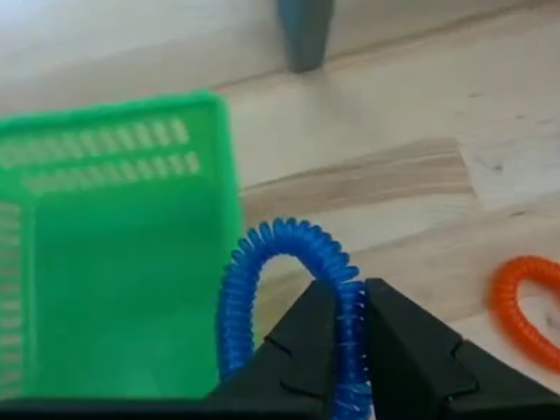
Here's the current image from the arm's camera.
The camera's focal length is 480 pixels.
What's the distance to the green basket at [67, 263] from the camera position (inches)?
8.6 in.
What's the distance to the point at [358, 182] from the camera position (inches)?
9.0 in.
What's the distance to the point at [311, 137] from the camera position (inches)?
9.2 in.
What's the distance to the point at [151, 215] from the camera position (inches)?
8.8 in.
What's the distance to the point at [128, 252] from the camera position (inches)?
8.7 in.
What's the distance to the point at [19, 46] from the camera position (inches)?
9.8 in.
